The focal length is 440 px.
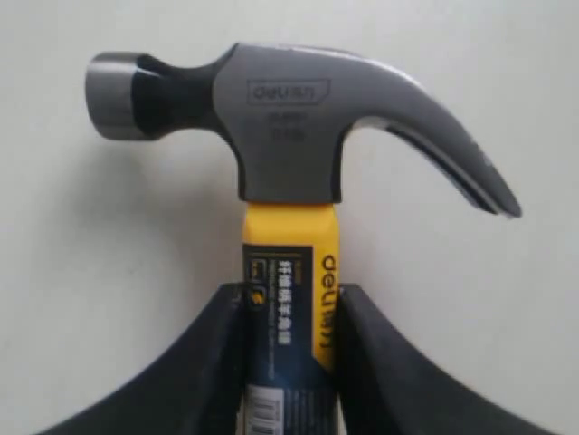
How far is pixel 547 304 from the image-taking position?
0.161 metres

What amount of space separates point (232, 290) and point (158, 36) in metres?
0.089

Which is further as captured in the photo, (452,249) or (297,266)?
(452,249)

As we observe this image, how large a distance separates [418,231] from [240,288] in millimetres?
73

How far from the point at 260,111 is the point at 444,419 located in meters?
0.064

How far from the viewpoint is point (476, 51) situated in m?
0.164

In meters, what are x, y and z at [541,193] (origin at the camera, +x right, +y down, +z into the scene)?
(0.093, -0.001, 0.164)

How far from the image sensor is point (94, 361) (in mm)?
136

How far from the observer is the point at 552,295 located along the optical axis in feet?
0.530

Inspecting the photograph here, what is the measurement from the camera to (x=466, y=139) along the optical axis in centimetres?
10.1

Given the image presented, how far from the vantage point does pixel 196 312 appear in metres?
0.142

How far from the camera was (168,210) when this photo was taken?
143mm

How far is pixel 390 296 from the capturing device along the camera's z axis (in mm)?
152

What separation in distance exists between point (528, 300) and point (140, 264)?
0.135 metres

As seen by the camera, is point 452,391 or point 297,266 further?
point 297,266

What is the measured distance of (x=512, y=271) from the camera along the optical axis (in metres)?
0.160

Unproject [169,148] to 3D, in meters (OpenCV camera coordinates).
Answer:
(-0.039, -0.016, 0.145)

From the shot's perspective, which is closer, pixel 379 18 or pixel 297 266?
pixel 297 266

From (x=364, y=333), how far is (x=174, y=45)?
0.361 feet

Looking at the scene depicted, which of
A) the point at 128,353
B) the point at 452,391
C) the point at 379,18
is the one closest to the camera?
the point at 452,391

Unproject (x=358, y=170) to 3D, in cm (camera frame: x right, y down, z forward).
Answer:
(2.4, -0.9, 15.4)

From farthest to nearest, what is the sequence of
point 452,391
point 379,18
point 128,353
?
point 379,18 > point 128,353 > point 452,391

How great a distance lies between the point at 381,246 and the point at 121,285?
0.085 metres
